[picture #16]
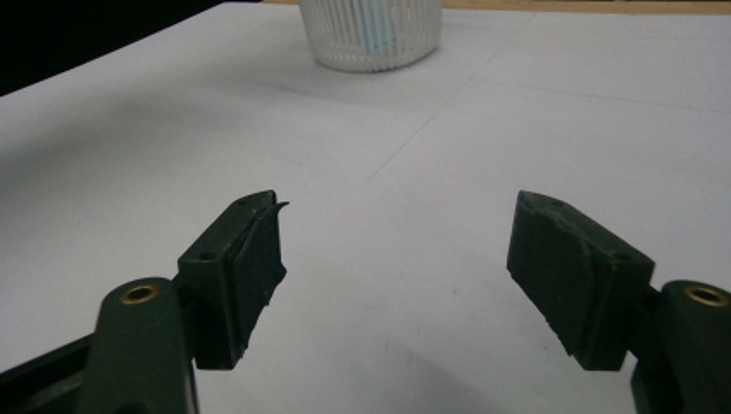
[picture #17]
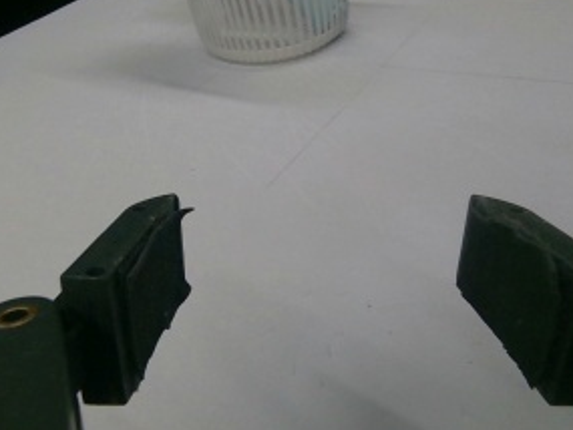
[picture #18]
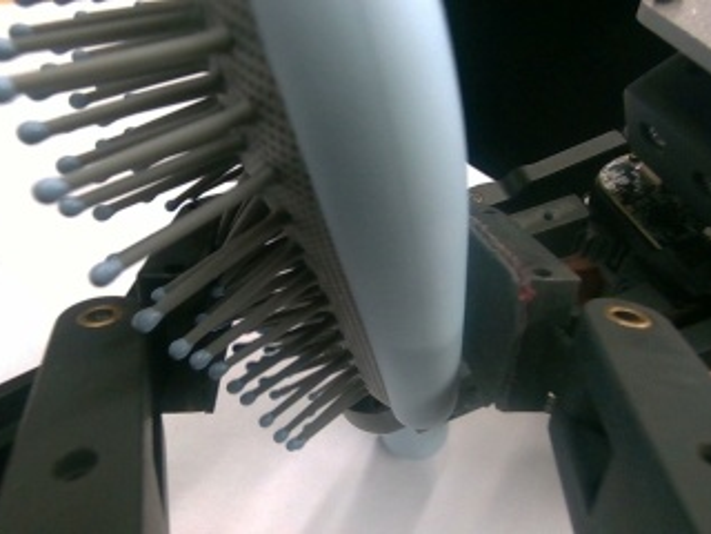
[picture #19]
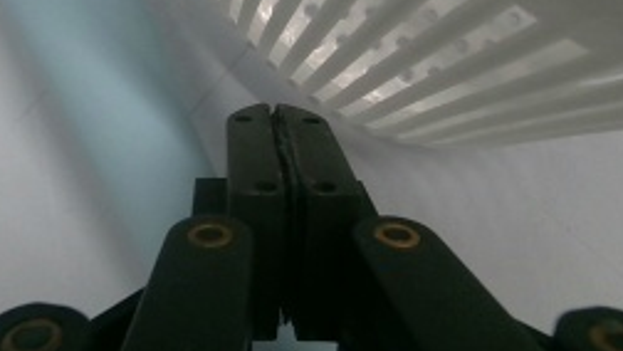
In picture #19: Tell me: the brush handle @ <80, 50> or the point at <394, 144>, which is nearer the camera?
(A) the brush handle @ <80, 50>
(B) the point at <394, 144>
(A) the brush handle @ <80, 50>
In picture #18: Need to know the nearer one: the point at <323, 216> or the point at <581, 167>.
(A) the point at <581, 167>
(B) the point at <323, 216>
(B) the point at <323, 216>
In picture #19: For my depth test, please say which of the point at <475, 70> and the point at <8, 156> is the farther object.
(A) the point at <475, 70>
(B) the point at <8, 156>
(B) the point at <8, 156>
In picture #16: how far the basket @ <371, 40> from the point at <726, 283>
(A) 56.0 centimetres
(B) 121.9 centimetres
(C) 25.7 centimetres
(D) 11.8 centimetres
(C) 25.7 centimetres
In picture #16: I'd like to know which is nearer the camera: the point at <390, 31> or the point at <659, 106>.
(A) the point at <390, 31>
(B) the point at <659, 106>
(B) the point at <659, 106>
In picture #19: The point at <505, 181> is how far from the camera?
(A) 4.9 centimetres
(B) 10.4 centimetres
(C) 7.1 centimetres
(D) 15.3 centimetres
(D) 15.3 centimetres
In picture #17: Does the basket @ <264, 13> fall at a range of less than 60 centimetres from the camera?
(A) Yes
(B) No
(A) Yes
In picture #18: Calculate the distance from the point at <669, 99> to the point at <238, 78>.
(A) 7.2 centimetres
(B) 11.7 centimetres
(B) 11.7 centimetres
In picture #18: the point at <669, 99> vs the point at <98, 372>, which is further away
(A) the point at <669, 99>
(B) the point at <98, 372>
(A) the point at <669, 99>
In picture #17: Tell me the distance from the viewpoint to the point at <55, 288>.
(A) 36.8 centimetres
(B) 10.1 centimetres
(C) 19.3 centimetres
(C) 19.3 centimetres
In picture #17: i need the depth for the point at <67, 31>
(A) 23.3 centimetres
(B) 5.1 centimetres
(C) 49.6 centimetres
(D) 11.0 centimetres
(C) 49.6 centimetres
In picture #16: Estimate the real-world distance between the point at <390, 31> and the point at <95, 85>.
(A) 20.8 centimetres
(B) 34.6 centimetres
(B) 34.6 centimetres
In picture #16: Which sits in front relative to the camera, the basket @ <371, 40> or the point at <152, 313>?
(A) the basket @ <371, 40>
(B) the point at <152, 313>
(B) the point at <152, 313>
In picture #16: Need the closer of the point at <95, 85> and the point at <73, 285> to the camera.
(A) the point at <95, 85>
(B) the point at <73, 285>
(B) the point at <73, 285>
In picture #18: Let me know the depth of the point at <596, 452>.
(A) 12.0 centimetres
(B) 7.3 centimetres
(B) 7.3 centimetres
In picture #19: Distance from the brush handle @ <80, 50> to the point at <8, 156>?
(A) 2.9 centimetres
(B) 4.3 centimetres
(B) 4.3 centimetres
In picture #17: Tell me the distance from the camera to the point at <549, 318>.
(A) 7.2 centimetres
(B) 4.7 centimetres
(A) 7.2 centimetres
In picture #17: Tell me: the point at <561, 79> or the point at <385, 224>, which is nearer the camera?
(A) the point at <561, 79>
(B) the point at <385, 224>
(B) the point at <385, 224>
